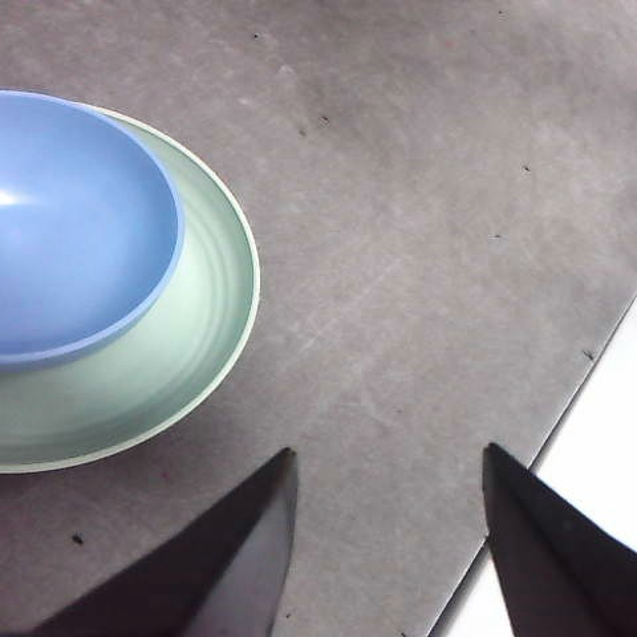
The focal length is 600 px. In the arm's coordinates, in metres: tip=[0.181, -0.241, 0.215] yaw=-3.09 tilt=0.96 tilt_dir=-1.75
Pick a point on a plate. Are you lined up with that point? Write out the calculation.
Plate: at (211, 305)
Where the gripper would land, going straight down: (265, 597)
Gap right in the image ≈ -0.047 m
Gap up in the image ≈ 0.126 m
Image right, in the arm's axes = (cos(yaw), sin(yaw)) = (cos(-3.09), sin(-3.09)) = (-0.999, -0.052)
Image up, in the arm's axes = (-sin(yaw), cos(yaw)) = (0.052, -0.999)
Move = gap right · image right + gap up · image up = -0.047 · (-0.999, -0.052) + 0.126 · (0.052, -0.999) = (0.054, -0.123) m
Goal = tip + move = (0.181, -0.241) + (0.054, -0.123) = (0.235, -0.364) m
Length of the move = √(0.054² + (-0.123)²) = 0.134 m
Lined up (within 0.02 m)? 0.134 ≥ 0.02, so no
